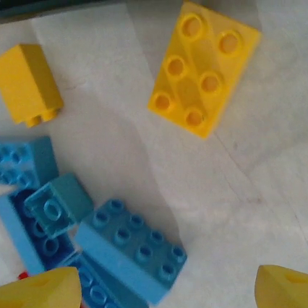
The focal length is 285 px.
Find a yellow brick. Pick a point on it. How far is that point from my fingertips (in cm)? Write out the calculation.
Where the fingertips would meet: at (166, 280), depth ≈ 9.3 cm
Yellow brick: at (204, 67), depth ≈ 11.6 cm
Ahead = object depth - fingertip depth = 11.6 - 9.3 = 2.3 cm
Right of the fingertips ≈ 1.6 cm
Down from the fingertips ≈ -7.8 cm
Straight-line distance = √(ahead² + right² + down²) = √(2.3² + 1.6² + (-7.8)²) = 8.3 cm
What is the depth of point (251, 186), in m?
0.147
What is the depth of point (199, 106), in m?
0.123
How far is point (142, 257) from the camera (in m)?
0.158
